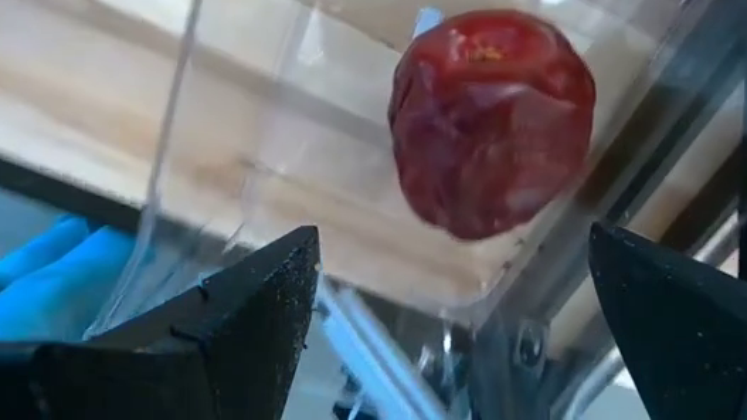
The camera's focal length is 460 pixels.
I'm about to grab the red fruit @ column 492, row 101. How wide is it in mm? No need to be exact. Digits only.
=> 70
